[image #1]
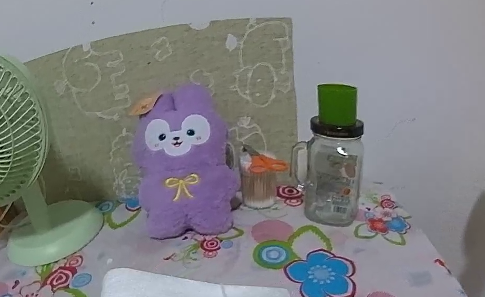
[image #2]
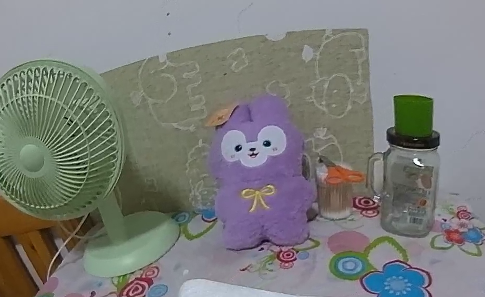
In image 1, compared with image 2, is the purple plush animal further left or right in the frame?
left
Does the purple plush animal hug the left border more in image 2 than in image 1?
no
